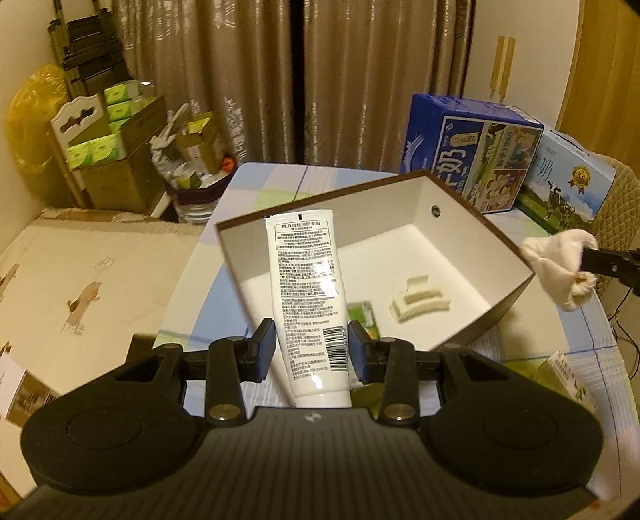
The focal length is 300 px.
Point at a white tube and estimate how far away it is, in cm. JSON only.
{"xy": [309, 288], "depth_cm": 16.1}
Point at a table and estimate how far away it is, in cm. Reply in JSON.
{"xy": [540, 356], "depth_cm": 33.3}
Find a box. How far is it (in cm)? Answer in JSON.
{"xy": [459, 224], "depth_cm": 42.1}
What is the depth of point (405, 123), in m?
1.381
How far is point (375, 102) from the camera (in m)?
1.329
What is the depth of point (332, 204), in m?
0.409
